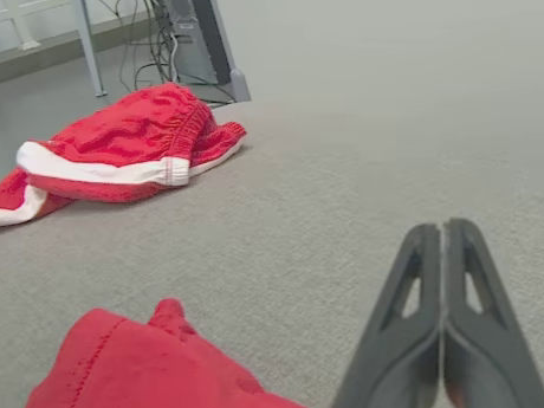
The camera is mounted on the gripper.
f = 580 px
Prompt: Please verify whether the lens is less than 130cm from pixel (122, 8). True or false?
Response: false

Prompt: Okay, pixel (33, 78) versus the crumpled red shorts at (120, 146): which one's closer to the camera? Reply in plain English.
Response: Looks like the crumpled red shorts at (120, 146).

Prompt: Could you check which is nearer to the camera, pixel (389, 103) or pixel (256, 127)? Reply in plain English.
Response: The closer one is pixel (256, 127).

Prompt: Going by depth from the camera, is pixel (319, 224) the nearer one relative to pixel (118, 364)? True or false?
Response: false

Prompt: Based on this photo, what's the distance between pixel (122, 8) and the crumpled red shorts at (120, 146) (centimetres)? Reply in plain English.
Response: Around 252.7cm, point to point.

